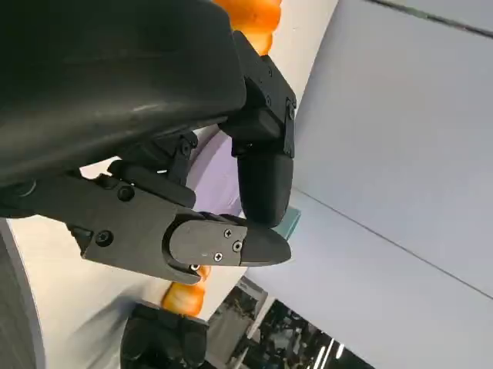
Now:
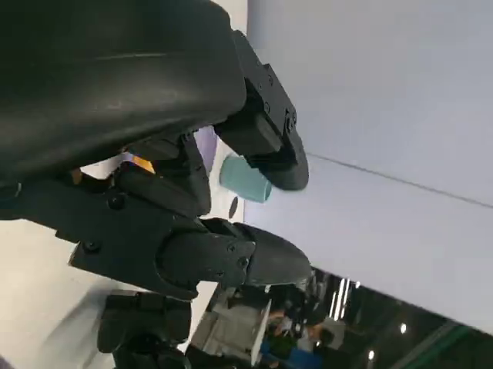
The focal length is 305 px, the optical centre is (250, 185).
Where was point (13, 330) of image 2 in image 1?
[59, 313]
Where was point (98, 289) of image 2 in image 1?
[127, 294]
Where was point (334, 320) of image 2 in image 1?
out of view
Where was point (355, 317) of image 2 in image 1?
out of view
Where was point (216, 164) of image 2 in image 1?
hidden
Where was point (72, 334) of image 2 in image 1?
[94, 333]
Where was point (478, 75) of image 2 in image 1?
out of view
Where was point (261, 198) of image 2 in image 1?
hidden
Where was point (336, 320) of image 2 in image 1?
out of view
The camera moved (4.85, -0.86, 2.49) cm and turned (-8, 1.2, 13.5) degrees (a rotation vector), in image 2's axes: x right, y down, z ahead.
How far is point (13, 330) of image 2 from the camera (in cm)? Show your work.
In image 1: (59, 313)
Lens distortion: small
Corrected for the turn = (59, 313) rotated by (8, -1.2, -13.5) degrees = (90, 306)
Shift in x = 90 − 13 = 77 px
Pixels from centre = 90 − 250 = -160 px
Depth = (focal length × move right − pixels from centre × move ahead) ÷ shift = (305 × 4.85 − (-160) × 2.49) ÷ 77 = (1479.25 − (-398.4)) ÷ 77 = 1877.65 ÷ 77 = 24.4 cm
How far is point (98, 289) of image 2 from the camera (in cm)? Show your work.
In image 1: (127, 294)
Lens distortion: small
Corrected for the turn = (127, 294) rotated by (8, -1.2, -13.5) degrees = (148, 274)
Shift in x = 148 − 98 = 50 px
Pixels from centre = 148 − 250 = -102 px
Depth = (focal length × move right − pixels from centre × move ahead) ÷ shift = (305 × 4.85 − (-102) × 2.49) ÷ 50 = (1479.25 − (-253.98)) ÷ 50 = 1733.23 ÷ 50 = 34.7 cm
